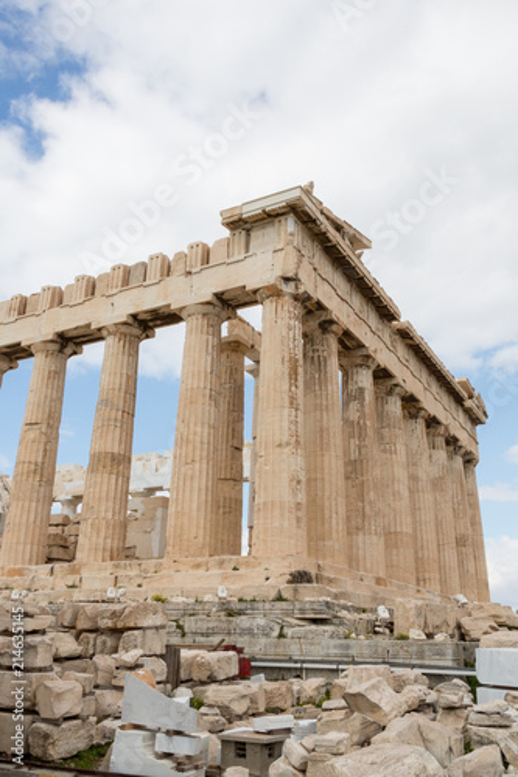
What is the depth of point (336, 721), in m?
6.479
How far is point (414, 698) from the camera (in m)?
7.156
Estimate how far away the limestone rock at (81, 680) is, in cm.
739.1
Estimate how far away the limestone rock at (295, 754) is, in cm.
566.0
